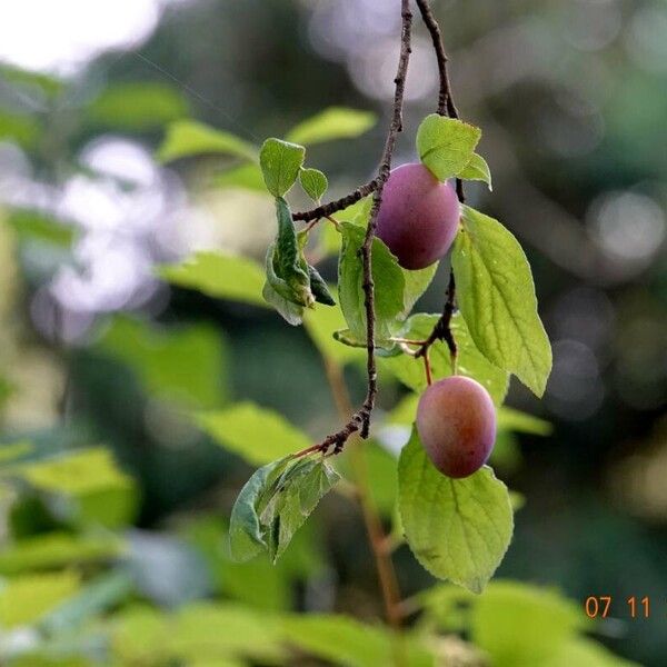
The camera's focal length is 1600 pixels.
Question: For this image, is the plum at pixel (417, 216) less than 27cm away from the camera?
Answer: no

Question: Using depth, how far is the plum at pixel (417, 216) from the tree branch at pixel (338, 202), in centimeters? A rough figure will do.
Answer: approximately 5cm

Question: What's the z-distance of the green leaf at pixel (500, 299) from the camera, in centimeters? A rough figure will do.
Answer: approximately 57cm

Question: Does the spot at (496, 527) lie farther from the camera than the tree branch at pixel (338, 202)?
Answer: yes

